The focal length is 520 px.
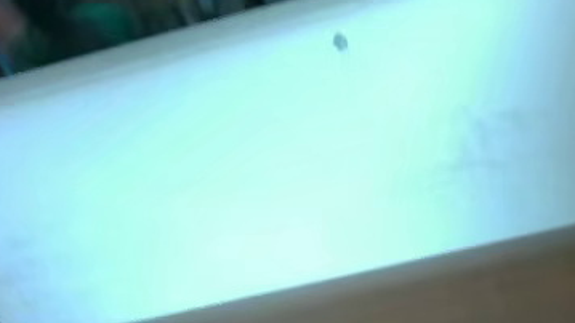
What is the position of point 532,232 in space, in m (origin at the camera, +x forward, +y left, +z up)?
(0.714, -0.359, -0.104)

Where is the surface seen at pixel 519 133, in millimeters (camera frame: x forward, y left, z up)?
(665, -313, 39)

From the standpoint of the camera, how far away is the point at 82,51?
2.369 feet

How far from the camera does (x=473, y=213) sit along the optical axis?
71.5cm

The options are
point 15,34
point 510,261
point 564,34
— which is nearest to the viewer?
point 564,34

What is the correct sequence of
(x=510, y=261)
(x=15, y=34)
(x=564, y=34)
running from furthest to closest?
(x=15, y=34) → (x=510, y=261) → (x=564, y=34)

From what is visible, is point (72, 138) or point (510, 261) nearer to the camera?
point (510, 261)

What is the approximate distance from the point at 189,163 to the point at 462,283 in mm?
404

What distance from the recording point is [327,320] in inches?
27.07

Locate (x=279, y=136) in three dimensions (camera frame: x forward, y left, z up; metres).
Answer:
(0.712, 0.008, 0.033)

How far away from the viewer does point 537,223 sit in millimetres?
708

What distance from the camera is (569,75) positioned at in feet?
2.06

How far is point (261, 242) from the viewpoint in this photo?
771mm

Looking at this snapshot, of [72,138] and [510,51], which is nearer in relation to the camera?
[510,51]

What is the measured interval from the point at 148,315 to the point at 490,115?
597 millimetres

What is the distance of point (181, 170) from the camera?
2.445ft

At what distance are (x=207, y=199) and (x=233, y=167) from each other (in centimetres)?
6.3

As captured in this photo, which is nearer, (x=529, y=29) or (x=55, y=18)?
(x=529, y=29)

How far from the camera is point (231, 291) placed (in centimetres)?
80.8

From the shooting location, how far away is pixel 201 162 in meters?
0.74

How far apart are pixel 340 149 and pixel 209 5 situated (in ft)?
0.81

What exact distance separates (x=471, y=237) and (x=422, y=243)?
0.07 meters

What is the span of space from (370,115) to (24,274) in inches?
22.39
